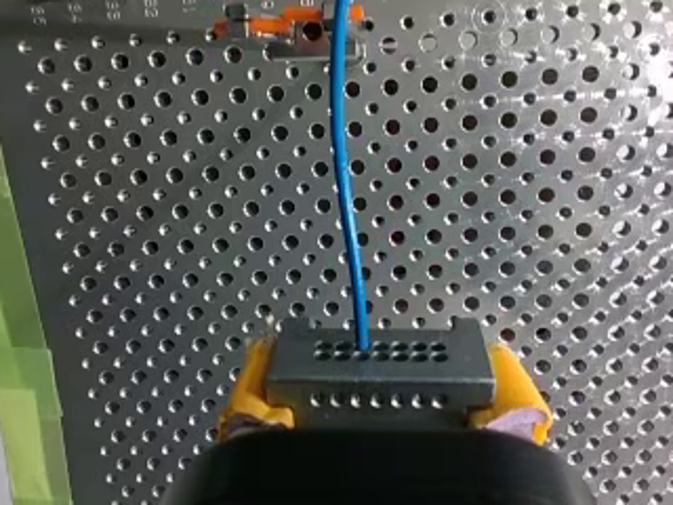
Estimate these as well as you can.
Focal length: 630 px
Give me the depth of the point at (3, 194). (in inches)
Around 14 inches.
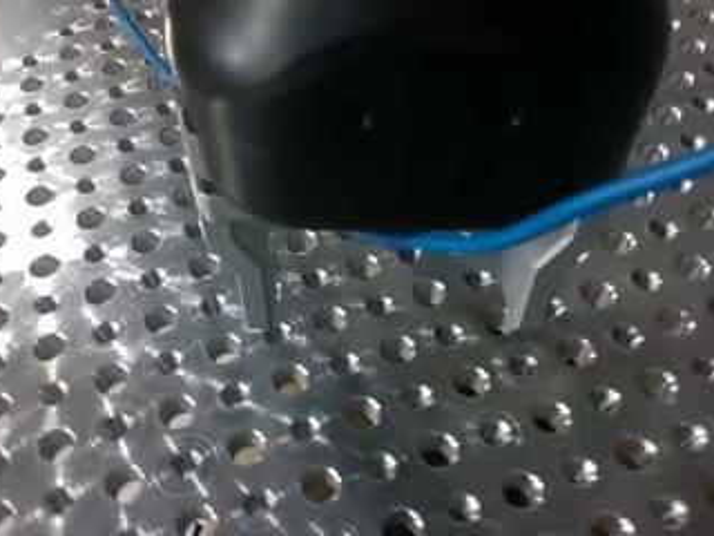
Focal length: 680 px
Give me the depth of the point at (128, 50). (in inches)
Around 10 inches.
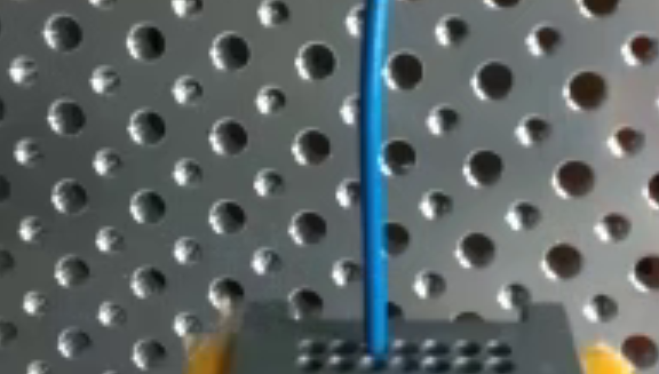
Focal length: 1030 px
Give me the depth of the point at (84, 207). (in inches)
Around 10 inches.
